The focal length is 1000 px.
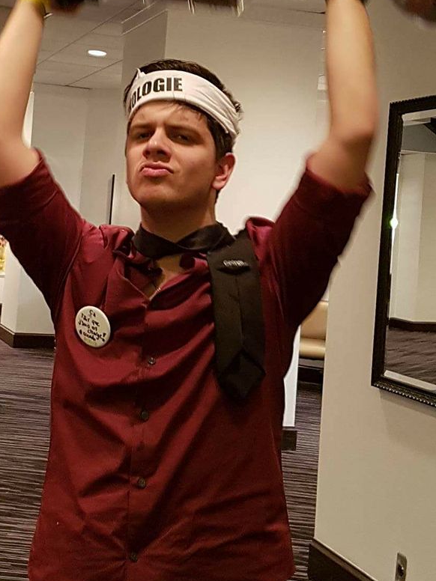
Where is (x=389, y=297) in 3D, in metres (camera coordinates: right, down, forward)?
(0.66, 0.03, 3.88)

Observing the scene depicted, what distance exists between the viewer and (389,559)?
387 centimetres

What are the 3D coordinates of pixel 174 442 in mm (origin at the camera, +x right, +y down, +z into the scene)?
(-57, 200, 1322)

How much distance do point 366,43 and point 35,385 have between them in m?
7.97

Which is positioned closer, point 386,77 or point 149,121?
point 149,121

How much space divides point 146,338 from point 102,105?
33.8 feet

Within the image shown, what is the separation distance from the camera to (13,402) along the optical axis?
8100 millimetres

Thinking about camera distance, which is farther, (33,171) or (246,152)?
(246,152)

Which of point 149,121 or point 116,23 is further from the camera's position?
point 116,23

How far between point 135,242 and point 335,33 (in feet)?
1.37

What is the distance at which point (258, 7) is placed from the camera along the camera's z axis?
6.44 metres

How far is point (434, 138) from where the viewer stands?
3.64 m

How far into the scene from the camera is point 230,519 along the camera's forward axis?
133cm

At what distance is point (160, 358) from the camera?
4.47ft

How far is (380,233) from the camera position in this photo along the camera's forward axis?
4.01 m

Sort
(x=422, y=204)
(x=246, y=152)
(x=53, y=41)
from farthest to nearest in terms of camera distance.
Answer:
1. (x=53, y=41)
2. (x=246, y=152)
3. (x=422, y=204)

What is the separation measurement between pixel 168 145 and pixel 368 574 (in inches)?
119

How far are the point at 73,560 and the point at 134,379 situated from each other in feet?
0.83

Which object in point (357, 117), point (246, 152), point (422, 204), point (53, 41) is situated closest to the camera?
point (357, 117)

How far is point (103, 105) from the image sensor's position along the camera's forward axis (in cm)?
1135

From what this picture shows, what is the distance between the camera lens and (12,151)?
1344 mm

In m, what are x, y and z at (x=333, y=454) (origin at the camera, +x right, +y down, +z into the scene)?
(0.49, 0.70, 4.31)

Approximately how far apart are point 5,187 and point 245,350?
0.39 meters
